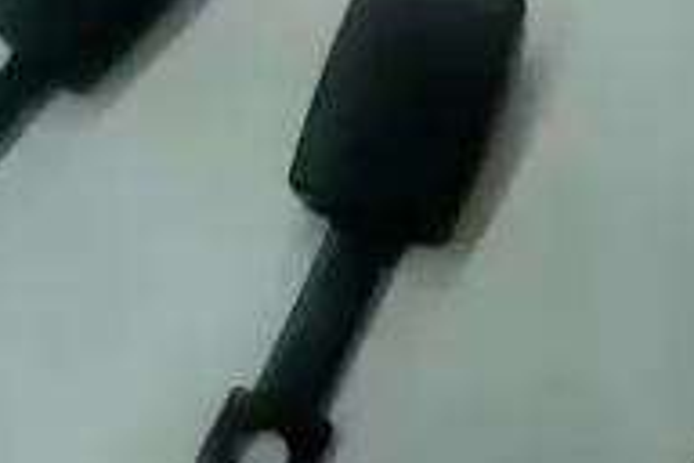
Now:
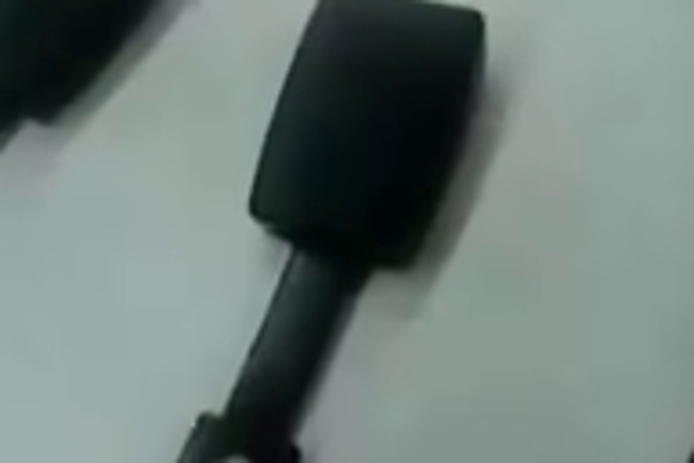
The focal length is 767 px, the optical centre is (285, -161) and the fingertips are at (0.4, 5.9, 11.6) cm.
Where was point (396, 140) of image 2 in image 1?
[434, 119]
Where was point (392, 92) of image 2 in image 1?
[431, 72]
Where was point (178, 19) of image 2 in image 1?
out of view
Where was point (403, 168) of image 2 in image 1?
[440, 146]
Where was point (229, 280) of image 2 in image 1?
[264, 252]
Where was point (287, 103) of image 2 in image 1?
[329, 79]
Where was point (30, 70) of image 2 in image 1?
[64, 42]
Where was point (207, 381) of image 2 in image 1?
[240, 355]
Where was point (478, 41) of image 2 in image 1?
[519, 23]
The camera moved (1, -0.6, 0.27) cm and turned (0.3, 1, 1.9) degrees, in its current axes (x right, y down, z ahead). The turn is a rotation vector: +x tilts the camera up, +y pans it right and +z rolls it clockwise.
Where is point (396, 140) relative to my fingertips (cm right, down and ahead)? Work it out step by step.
In image 1: (434, 119)
Lens distortion: too large to triangulate
Depth ≈ 18.6 cm
Right of the camera ≈ 2.8 cm
Down from the camera ≈ 7.8 cm
Offset = (right, down, depth) - fingertips = (2.8, 7.8, 18.6) - (0.4, 5.9, 11.6) = (2.4, 1.9, 7.0) cm
Between the fingers? no
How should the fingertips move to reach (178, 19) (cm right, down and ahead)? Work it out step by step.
In image 1: out of view, so can't triangulate
Depth ≈ 25.8 cm
Right of the camera ≈ -3.7 cm
Down from the camera ≈ 6.2 cm
Offset = (right, down, depth) - fingertips = (-3.7, 6.2, 25.8) - (0.4, 5.9, 11.6) = (-4.1, 0.3, 14.2) cm
Between the fingers? no
